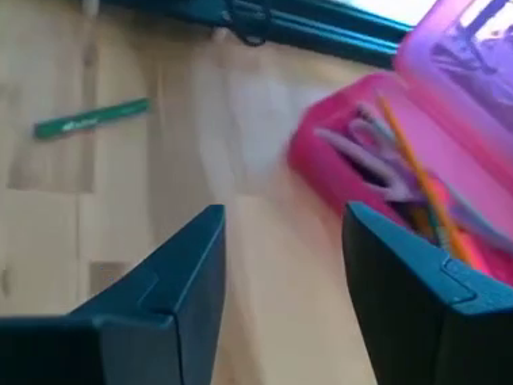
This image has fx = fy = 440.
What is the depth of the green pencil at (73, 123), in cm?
27.6
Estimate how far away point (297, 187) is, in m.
0.31
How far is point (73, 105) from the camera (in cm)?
27.6
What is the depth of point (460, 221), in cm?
32.8
